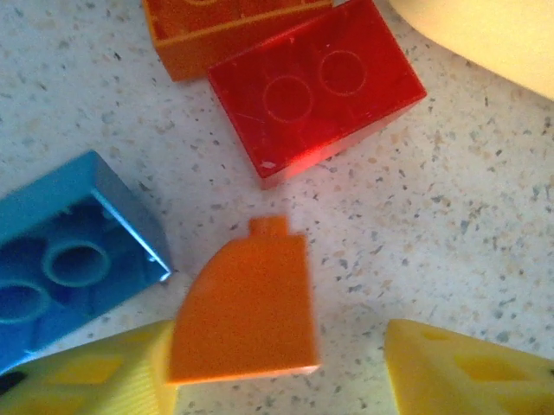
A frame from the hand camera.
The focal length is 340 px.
1. Which would a vertical shutter slit moving right-to-left across the frame expose first, the short blue brick at pixel column 61, row 259 or the red brick at pixel column 316, row 86?
the red brick
2. If a divider were set up midway between the red brick at pixel column 316, row 86 and the short blue brick at pixel column 61, row 259, which compartment would the red brick at pixel column 316, row 86 end up in, from the camera's view: right or left?
right
3. Scanning the photo from top to bottom, do you reach the short blue brick at pixel column 61, row 259 after the red brick at pixel column 316, row 86?
yes
